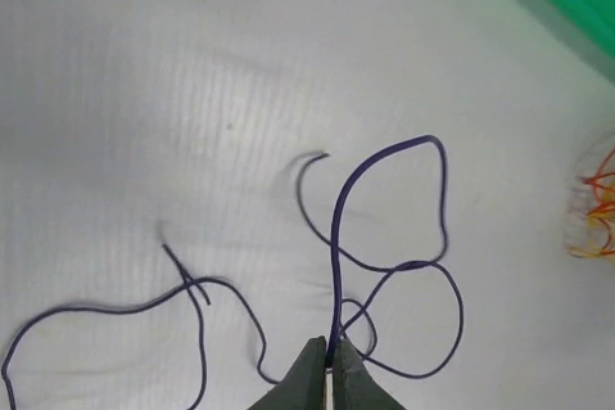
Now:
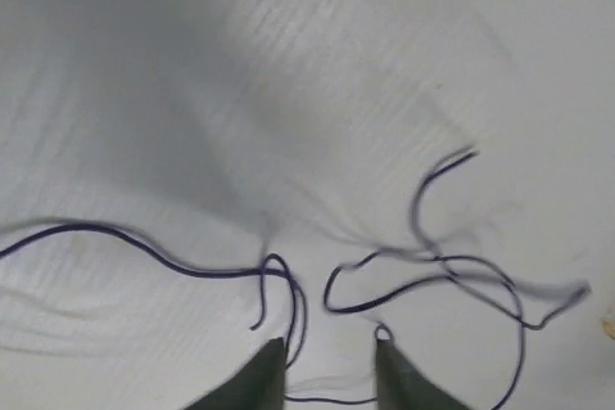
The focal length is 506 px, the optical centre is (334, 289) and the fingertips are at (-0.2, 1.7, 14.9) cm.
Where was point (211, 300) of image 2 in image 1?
[169, 319]
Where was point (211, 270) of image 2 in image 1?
[152, 301]
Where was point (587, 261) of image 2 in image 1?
[490, 197]
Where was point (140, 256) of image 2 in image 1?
[91, 316]
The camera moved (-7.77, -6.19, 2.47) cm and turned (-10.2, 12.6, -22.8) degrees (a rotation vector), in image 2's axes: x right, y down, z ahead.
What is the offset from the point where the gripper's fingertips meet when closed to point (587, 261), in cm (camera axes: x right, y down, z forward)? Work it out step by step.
Same point in image 1: (490, 197)
Lens distortion: small
With the camera's turn undone = (490, 197) rotated by (10.2, -12.6, 22.8) degrees = (421, 156)
Disparity in x = 421 - 587 = -166 px
Pixels from centre = 421 - 334 = 87 px
Depth = (focal length * move right - pixels from centre * move ahead) / disparity = (506 * (-7.77) - 87 * 2.47) / (-166) = (-3931.62 - 214.89) / (-166) = -4146.51 / (-166) = 25.0 cm
Right of the camera ~ 12.7 cm
Down from the camera ~ -1.4 cm
Offset = (right, down, depth) - fingertips = (12.7, -1.4, 25.0) - (-0.2, 1.7, 14.9) = (12.9, -3.1, 10.1) cm
Between the fingers? no
